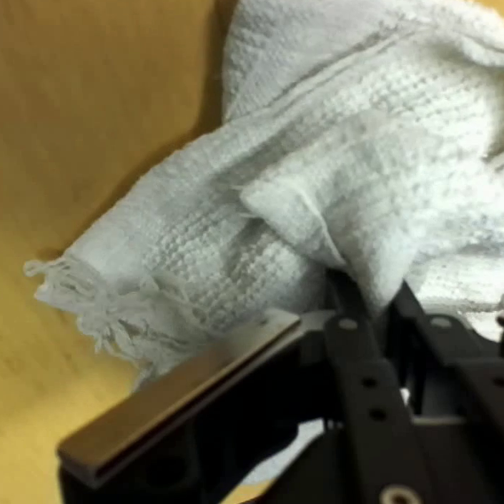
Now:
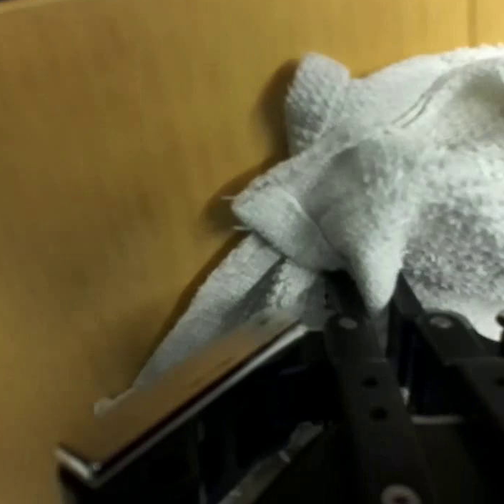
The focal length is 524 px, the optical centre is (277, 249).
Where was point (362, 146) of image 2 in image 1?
moved
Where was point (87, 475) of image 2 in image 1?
on the gripper
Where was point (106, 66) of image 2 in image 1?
out of view
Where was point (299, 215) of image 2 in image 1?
moved
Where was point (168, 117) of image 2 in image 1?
out of view
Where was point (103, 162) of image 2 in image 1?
out of view
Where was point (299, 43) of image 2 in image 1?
out of view
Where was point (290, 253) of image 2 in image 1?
moved
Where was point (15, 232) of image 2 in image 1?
out of view
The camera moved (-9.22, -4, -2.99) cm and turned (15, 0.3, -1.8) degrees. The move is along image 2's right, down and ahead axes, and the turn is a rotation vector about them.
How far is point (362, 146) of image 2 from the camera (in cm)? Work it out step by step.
In image 1: it moved, so can't triangulate
Estimated depth ≈ 13.9 cm
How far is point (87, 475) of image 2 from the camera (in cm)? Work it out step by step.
In image 1: it moves with the camera, so can't triangulate
Estimated depth ≈ 7.9 cm
